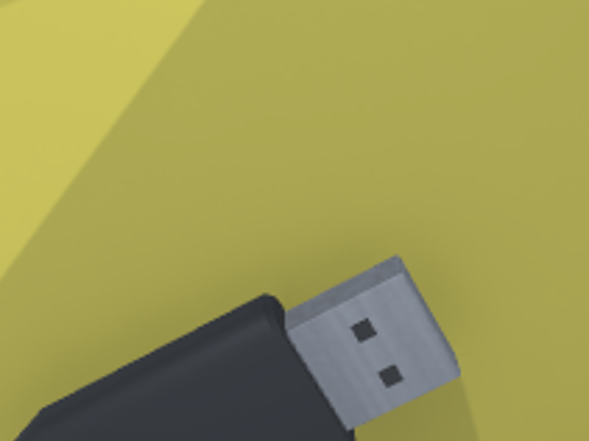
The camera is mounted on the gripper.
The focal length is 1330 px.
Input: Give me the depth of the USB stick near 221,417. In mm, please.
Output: 120 mm
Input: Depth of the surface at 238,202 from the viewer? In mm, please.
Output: 121 mm
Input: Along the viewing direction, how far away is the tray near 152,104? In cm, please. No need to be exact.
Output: 12 cm
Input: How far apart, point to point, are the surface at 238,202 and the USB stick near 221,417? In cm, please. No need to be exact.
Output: 2 cm
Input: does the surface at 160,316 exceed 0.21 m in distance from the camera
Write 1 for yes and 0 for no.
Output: 0
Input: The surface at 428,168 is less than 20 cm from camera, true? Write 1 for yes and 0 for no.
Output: 1
